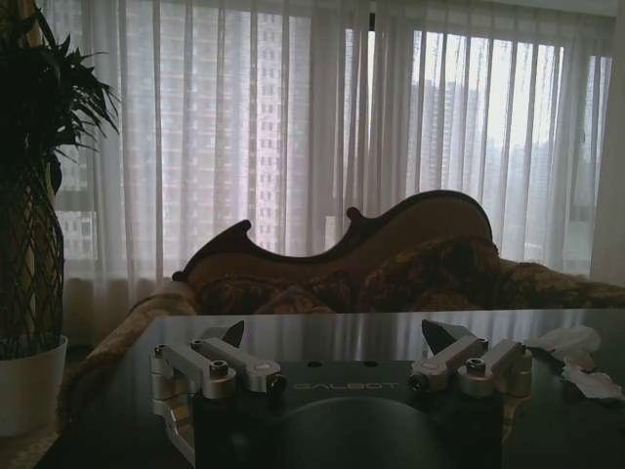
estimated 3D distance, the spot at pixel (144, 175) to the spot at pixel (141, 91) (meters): 0.50
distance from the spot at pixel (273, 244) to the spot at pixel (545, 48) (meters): 2.38
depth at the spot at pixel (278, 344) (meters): 0.56
